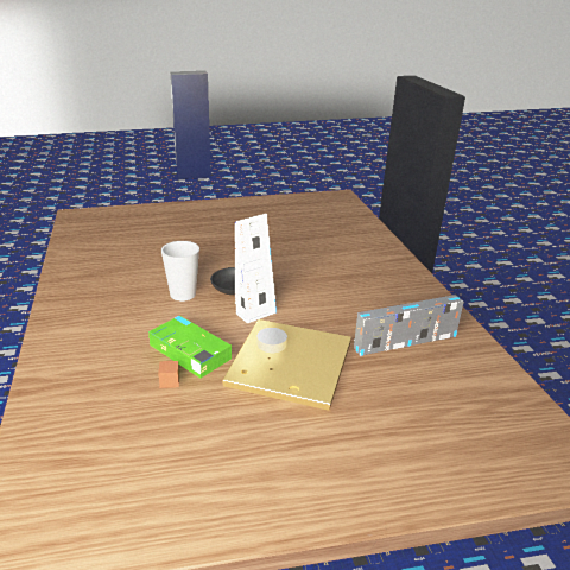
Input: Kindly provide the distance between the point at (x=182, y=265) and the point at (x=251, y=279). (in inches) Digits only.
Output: 5.1
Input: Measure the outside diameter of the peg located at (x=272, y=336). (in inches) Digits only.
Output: 1.9
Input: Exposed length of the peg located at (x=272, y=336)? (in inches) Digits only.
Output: 0.6
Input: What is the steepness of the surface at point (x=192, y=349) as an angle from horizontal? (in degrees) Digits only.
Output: 1
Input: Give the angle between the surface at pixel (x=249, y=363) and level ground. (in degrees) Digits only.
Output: 1
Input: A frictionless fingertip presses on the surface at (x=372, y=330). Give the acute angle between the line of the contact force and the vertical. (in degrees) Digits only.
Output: 90
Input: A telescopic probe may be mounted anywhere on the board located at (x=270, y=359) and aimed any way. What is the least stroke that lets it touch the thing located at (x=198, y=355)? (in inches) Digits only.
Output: 0.4
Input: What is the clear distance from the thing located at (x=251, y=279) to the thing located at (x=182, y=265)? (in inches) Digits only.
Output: 3.4
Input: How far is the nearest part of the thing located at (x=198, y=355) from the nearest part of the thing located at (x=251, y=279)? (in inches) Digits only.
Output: 3.7
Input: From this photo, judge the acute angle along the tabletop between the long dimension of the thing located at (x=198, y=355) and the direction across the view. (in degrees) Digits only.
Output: 40
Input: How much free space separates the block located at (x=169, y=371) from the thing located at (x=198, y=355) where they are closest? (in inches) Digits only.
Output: 0.7
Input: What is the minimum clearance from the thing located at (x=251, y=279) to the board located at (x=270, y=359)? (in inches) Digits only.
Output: 0.6
